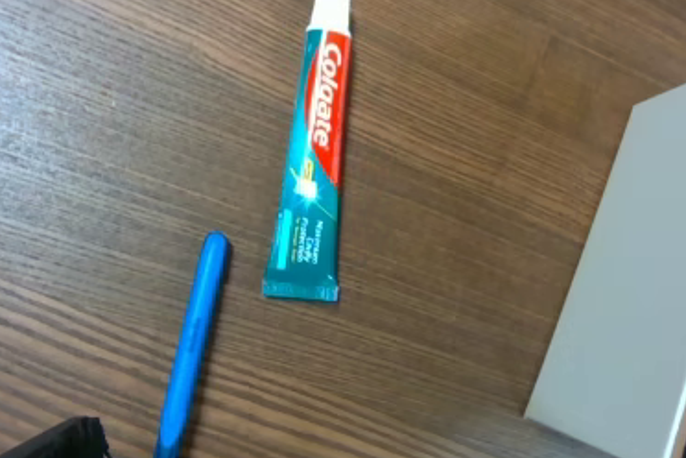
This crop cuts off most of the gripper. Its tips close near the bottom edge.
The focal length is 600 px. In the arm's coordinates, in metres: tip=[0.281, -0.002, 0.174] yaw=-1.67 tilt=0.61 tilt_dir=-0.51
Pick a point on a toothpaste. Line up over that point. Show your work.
Toothpaste: pixel (299, 270)
Where the gripper would land: (282, 348)
Error right in the image ≈ 0.006 m
Error up in the image ≈ 0.035 m
Image right, in the arm's axes = (cos(yaw), sin(yaw)) = (cos(-1.67), sin(-1.67)) = (-0.099, -0.995)
Image up, in the arm's axes = (-sin(yaw), cos(yaw)) = (0.995, -0.099)
Move = error right * image right + error up * image up = 0.006 * (-0.099, -0.995) + 0.035 * (0.995, -0.099) = (0.034, -0.009) m
Target = tip + move = (0.281, -0.002) + (0.034, -0.009) = (0.315, -0.011) m
Distance to move = sqrt(0.034^2 + (-0.009)^2) = 0.035 m
Lined up before the move (within 0.02 m)? 0.035 >= 0.02, so no
